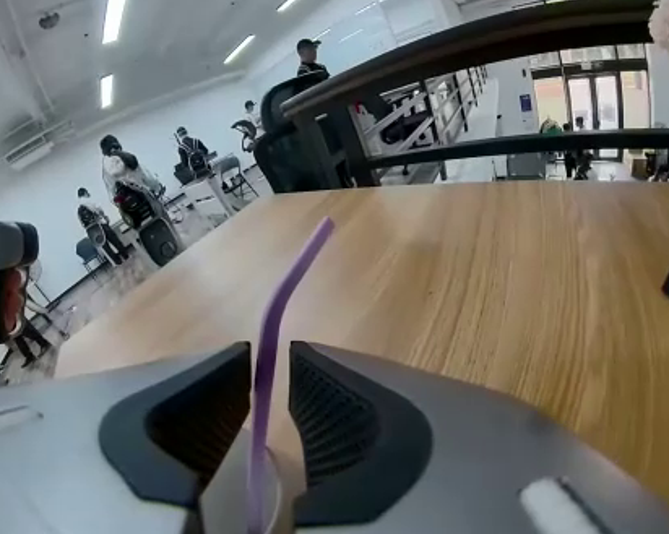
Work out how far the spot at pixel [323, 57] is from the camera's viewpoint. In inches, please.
Maybe 165.3 inches.
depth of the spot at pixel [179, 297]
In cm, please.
Its depth is about 45.1 centimetres.
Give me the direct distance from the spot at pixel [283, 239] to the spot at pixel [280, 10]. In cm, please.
It comes to 515.3 centimetres.
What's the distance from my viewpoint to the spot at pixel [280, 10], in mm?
Around 2900 millimetres.
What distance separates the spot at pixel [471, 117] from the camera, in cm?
The spot at pixel [471, 117] sits about 285.1 centimetres away.
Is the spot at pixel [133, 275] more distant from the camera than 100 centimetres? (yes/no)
yes
